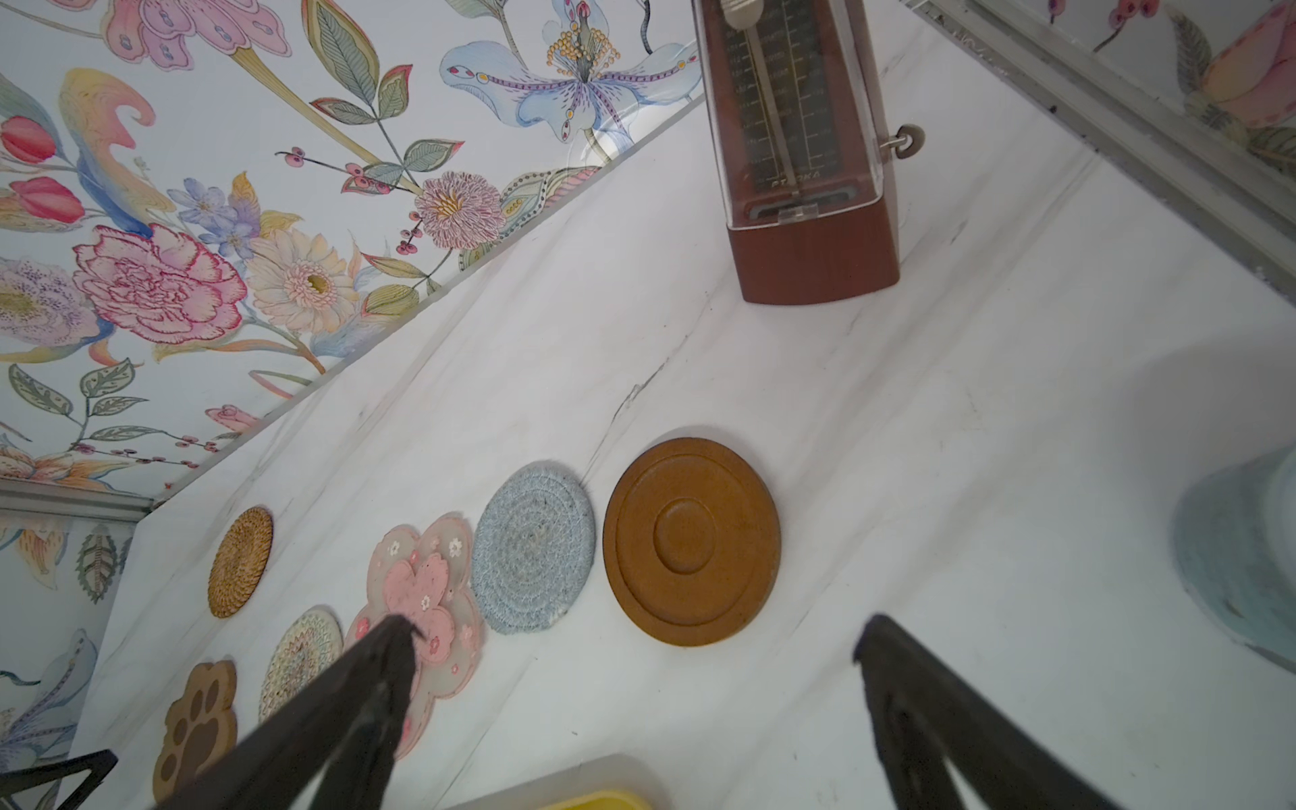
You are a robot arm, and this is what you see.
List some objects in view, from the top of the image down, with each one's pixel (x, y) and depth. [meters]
brown wooden metronome: [793, 89], 0.196 m
round brown wooden coaster: [692, 541], 0.264 m
round light blue coaster: [533, 551], 0.317 m
round beige woven coaster: [241, 559], 0.495 m
pink flower coaster: [423, 579], 0.361 m
round beige woven coaster: [314, 641], 0.394 m
brown paw coaster: [200, 728], 0.425 m

